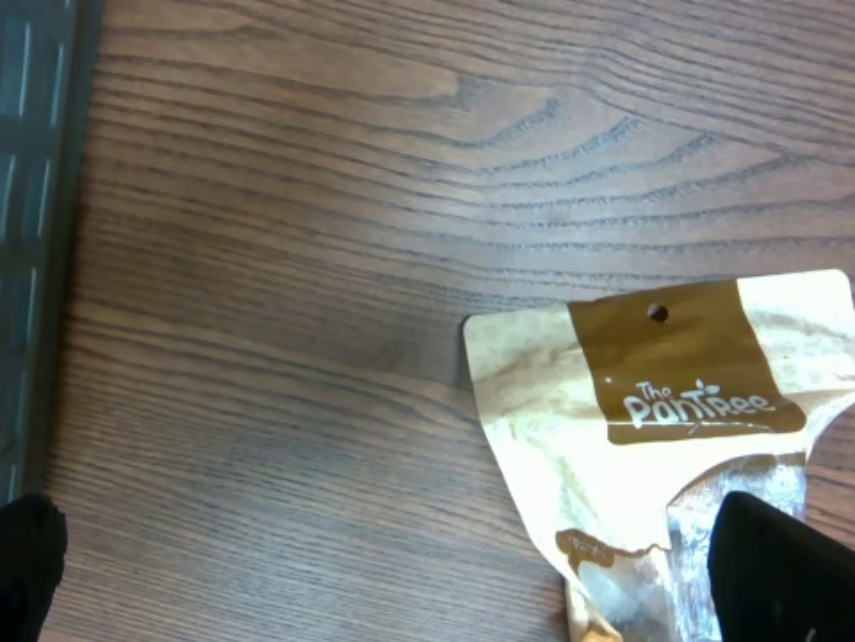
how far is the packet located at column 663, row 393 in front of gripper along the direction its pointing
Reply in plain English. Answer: Looking down the gripper's axis, the fingertips are behind the packet located at column 663, row 393 by 110mm.
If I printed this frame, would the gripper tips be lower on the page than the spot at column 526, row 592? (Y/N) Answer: N.
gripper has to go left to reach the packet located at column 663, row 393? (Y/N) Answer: N
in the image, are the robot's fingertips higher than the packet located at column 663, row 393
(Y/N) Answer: N.
